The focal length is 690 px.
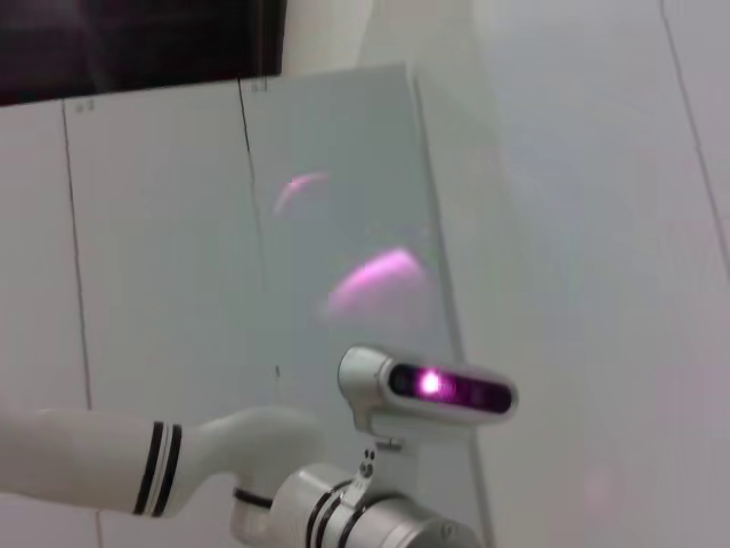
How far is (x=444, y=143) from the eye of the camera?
1.154 meters

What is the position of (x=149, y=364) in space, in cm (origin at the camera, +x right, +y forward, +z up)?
(-36.1, 112.6, -14.3)

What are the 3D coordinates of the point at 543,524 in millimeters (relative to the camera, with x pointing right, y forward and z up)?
(236, 960, -342)

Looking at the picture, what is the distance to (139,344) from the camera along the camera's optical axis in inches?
44.48

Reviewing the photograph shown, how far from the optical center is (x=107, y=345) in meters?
1.124

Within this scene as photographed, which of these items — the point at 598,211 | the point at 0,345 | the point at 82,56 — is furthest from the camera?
the point at 82,56

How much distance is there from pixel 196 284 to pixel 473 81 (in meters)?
0.552

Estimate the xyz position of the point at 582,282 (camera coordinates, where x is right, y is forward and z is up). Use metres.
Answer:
(0.242, 0.798, -0.007)

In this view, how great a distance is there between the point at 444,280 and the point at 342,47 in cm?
81.5

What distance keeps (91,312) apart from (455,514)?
683mm

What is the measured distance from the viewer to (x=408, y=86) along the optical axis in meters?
1.259

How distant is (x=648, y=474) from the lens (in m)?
0.719

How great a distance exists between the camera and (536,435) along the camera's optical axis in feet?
3.109

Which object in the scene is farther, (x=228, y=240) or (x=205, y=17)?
(x=205, y=17)

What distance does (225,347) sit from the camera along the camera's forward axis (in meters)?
1.143

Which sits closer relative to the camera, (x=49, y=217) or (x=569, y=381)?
(x=569, y=381)

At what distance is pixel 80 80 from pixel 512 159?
318.0 centimetres

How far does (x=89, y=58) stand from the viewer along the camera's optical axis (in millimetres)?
3477

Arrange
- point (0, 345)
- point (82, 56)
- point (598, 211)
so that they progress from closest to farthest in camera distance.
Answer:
point (598, 211) → point (0, 345) → point (82, 56)

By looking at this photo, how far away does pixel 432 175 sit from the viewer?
1.222m

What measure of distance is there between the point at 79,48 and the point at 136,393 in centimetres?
289.3

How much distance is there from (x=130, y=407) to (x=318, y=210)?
0.446m

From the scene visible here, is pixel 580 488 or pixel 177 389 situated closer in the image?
pixel 580 488
